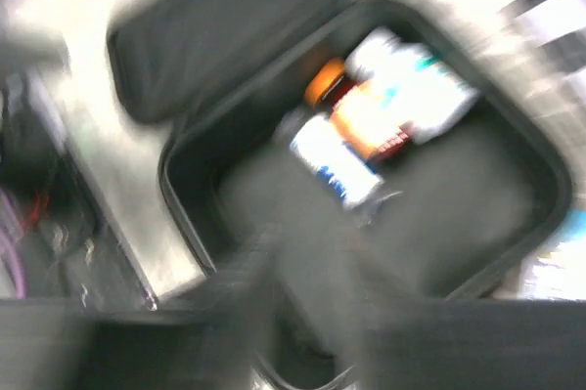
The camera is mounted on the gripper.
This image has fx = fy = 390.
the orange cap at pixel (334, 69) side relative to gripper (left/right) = right
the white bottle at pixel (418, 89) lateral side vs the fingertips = right
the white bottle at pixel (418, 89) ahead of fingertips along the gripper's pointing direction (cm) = 17.1
